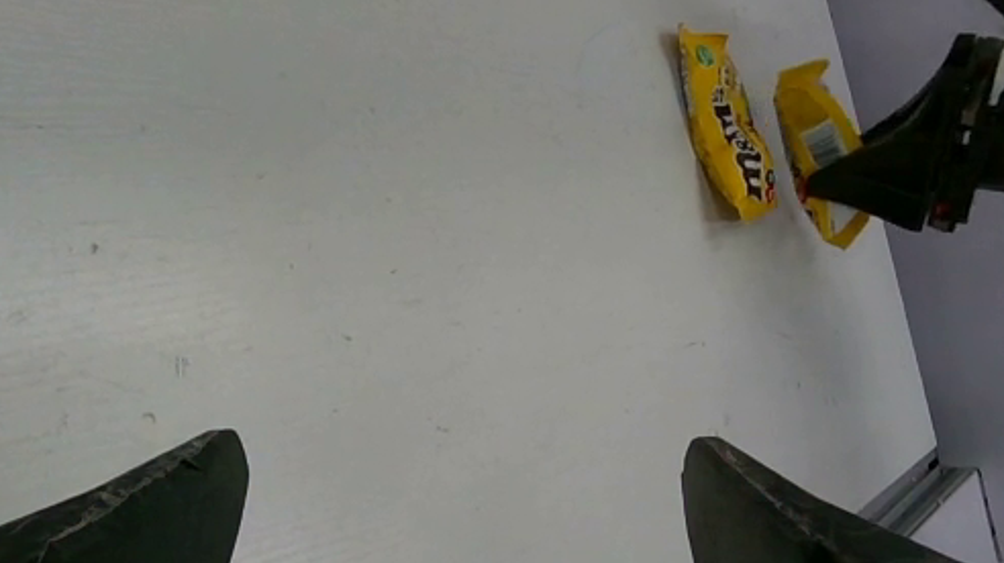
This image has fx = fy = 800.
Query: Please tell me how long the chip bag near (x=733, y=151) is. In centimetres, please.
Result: approximately 12.3 centimetres
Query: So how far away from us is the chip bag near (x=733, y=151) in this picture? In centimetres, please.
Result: approximately 49.4 centimetres
